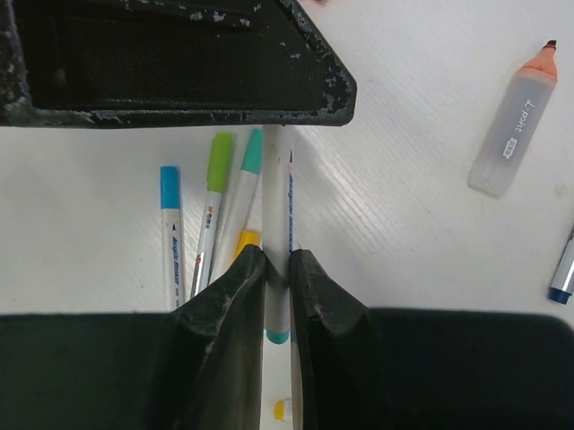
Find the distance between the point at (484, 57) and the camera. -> 9.1 inches.
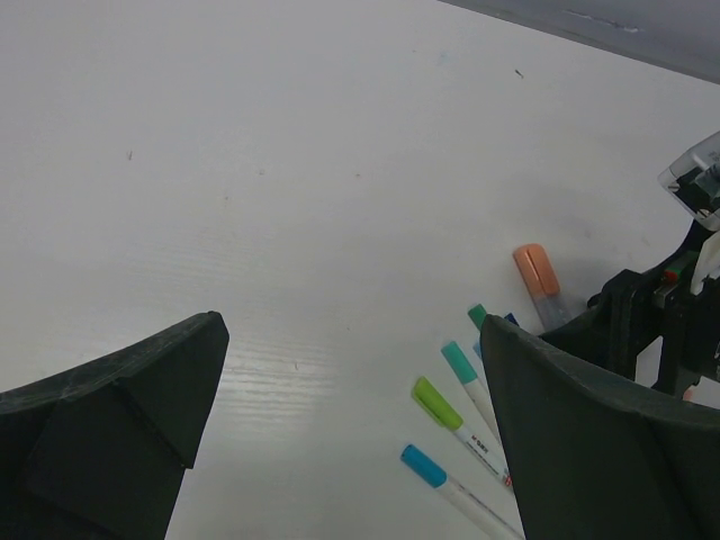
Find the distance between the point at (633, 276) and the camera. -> 9.5 inches.
